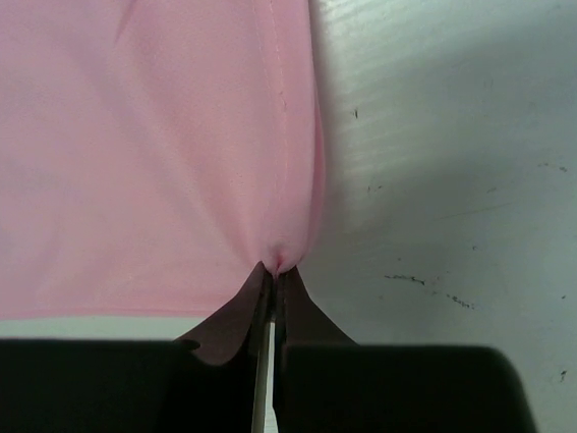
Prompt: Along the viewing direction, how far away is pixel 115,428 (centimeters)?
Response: approx. 2.9cm

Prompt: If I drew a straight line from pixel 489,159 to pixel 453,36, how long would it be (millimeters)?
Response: approx. 41mm

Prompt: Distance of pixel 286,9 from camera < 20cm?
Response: yes

